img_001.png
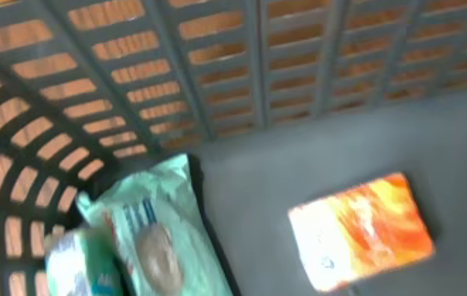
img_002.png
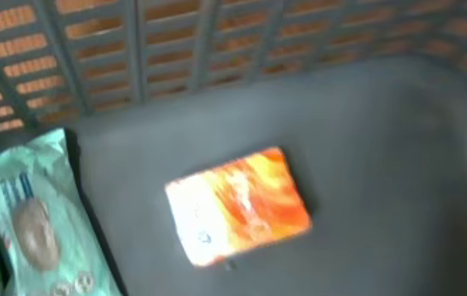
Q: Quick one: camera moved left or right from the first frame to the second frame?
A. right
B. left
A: A.
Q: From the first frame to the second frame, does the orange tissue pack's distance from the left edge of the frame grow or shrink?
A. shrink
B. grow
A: A.
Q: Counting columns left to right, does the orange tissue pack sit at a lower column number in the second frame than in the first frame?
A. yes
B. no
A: A.
